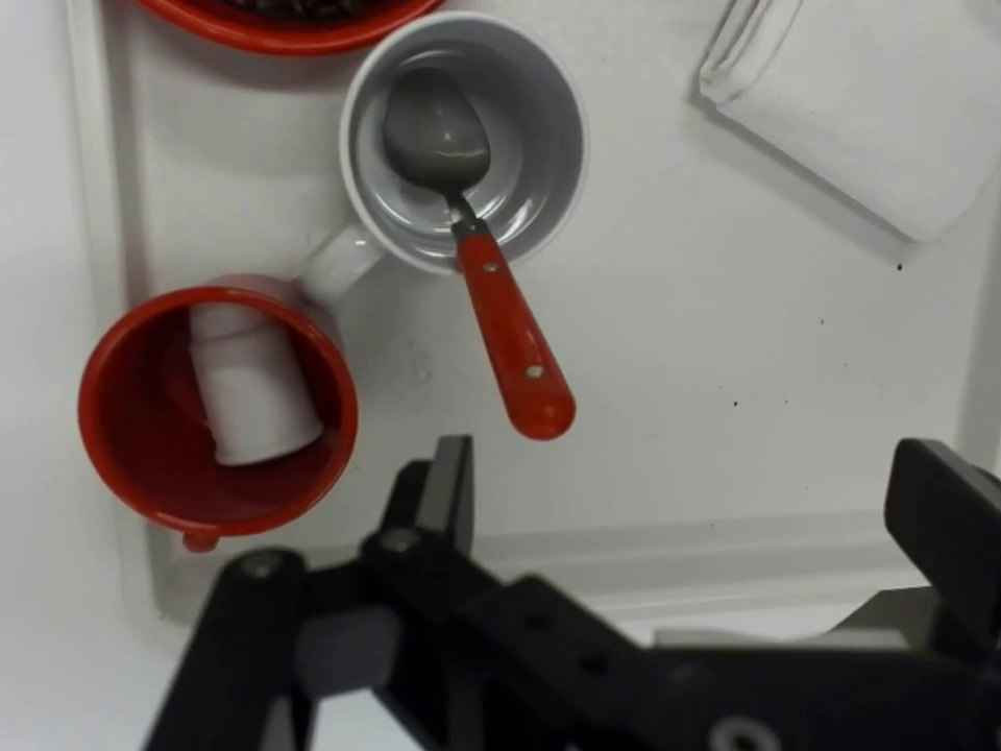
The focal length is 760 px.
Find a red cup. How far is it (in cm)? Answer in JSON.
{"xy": [205, 499], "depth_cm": 29.4}
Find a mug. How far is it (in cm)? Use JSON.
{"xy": [512, 76], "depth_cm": 27.4}
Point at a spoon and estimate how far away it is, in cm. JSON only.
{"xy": [437, 147], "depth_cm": 31.1}
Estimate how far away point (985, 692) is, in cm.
7.8
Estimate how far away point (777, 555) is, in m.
0.428
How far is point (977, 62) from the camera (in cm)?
35.7
